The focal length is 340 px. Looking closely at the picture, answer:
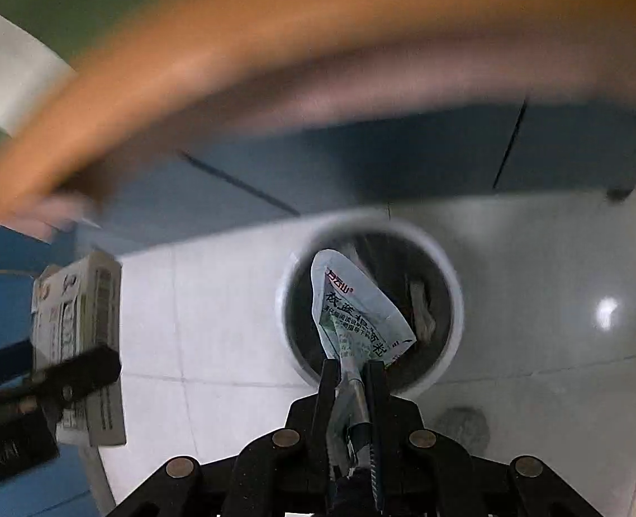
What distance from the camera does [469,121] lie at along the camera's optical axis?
28.3 centimetres

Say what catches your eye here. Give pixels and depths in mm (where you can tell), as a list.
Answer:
- medicine box [81, 310]
- crumpled pale sachet [355, 310]: 169 mm

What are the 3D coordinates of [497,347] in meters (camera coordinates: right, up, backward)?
(0.352, -0.173, -0.600)

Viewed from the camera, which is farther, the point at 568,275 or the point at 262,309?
the point at 262,309

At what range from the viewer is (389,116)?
11.05 inches

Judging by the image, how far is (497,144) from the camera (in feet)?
1.089

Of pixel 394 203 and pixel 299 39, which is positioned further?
pixel 394 203

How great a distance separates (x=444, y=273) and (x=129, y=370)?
0.990m

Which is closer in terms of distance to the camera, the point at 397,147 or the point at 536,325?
the point at 397,147

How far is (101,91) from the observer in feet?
0.414

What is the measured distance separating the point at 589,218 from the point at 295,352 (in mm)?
634

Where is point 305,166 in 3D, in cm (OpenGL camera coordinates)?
(-1.6, 10.8, -39.6)

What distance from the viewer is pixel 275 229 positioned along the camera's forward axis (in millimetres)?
788

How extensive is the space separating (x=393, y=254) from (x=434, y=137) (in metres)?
0.217

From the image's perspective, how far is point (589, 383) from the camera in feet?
1.689

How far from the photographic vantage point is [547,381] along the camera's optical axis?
552 millimetres

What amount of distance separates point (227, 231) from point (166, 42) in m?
0.606

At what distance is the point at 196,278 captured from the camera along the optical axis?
0.858 m
